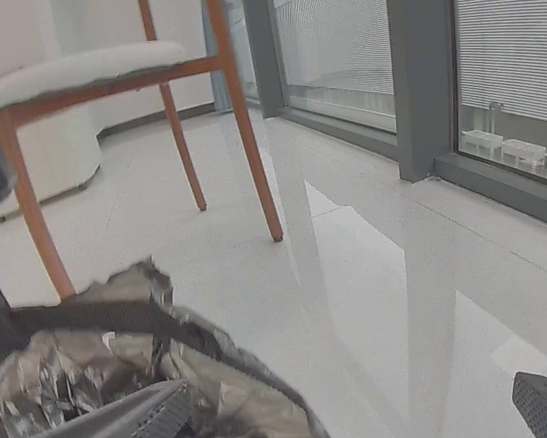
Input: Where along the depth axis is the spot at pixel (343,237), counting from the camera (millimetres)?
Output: Somewhere near 704 mm.
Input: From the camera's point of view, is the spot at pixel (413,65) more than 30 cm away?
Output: yes
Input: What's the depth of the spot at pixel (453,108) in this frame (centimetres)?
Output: It's roughly 78.8 cm from the lens.
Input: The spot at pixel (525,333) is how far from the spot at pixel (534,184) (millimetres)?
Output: Approximately 399 mm.
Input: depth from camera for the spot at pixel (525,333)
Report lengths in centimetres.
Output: I'd estimate 36.7 cm.
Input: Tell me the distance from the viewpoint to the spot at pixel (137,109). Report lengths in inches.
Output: Estimated at 107.5 in.
